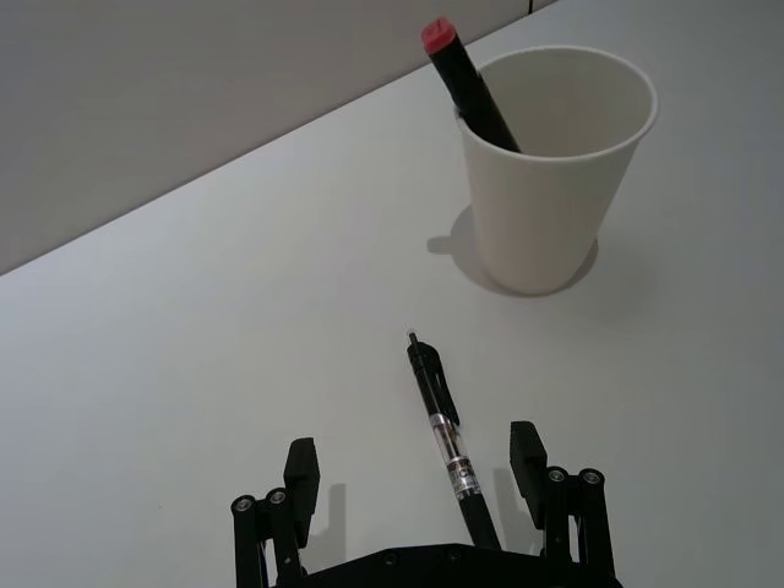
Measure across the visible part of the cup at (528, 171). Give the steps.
True span ≈ 12.3 cm
Opposite edges: (482, 263), (590, 49)
Apparent span = sqrt((590 - 482)^2 + (263 - 49)^2) = 240 px
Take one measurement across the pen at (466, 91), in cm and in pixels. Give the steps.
True span ≈ 1.5 cm
Opposite edges: (452, 99), (484, 82)
Apparent span = sqrt((484 - 452)^2 + (99 - 82)^2) = 36 px
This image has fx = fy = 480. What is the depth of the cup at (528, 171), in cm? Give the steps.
Depth = focal length * true span / apparent span = 480 * 12.3 / 240 = 24.6 cm
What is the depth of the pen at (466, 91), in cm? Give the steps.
Depth = focal length * true span / apparent span = 480 * 1.5 / 36 = 20.0 cm
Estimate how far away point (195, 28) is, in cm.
32.4
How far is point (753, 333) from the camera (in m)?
0.26
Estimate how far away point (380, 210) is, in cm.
34.4
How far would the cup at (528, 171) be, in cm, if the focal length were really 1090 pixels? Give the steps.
Depth = focal length * true span / apparent span = 1090 * 12.3 / 240 = 55.9 cm
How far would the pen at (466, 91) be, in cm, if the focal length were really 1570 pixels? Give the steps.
Depth = focal length * true span / apparent span = 1570 * 1.5 / 36 = 65.4 cm
